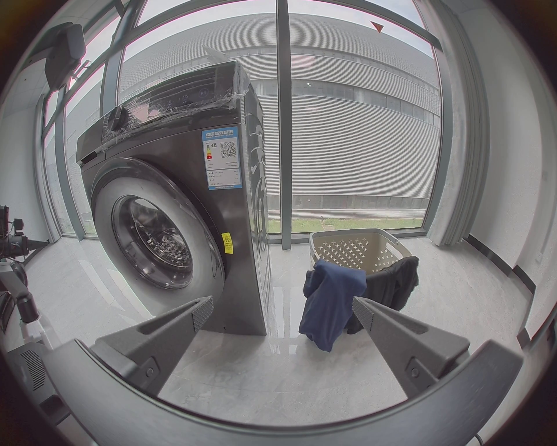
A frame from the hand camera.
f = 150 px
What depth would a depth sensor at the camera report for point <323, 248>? 64.9 cm
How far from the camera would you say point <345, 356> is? 43.2 cm
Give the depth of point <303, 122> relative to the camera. 86.9 cm
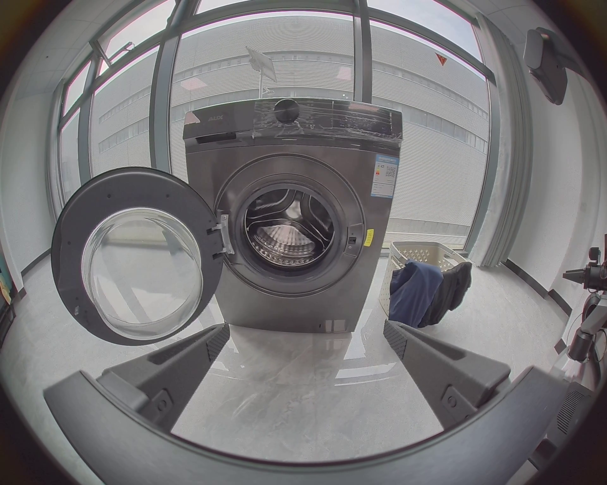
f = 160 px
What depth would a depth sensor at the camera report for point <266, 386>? 45.6 cm
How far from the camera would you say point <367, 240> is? 46.1 cm
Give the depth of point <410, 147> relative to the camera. 100.9 cm
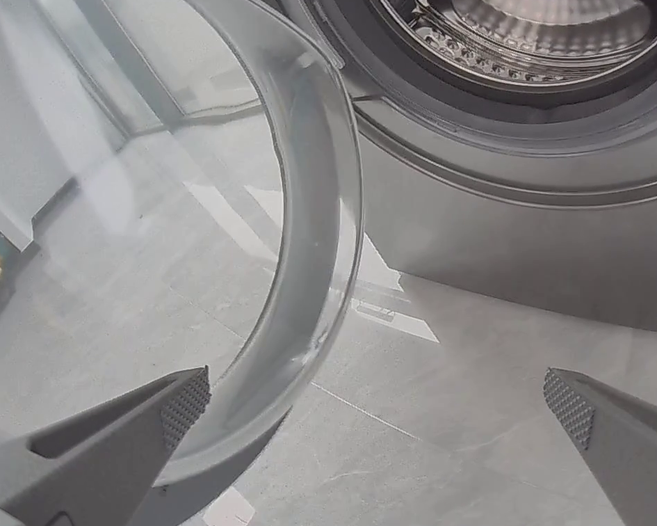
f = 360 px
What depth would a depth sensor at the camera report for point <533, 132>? 25.1 cm
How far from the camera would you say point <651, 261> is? 27.2 cm
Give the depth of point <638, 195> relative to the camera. 22.9 cm
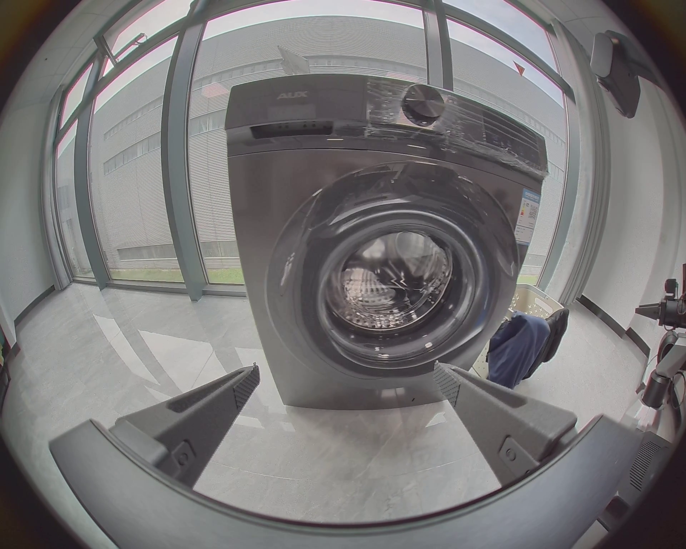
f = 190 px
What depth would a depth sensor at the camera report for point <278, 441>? 43.2 cm
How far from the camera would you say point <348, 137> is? 21.9 cm
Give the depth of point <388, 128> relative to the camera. 20.8 cm
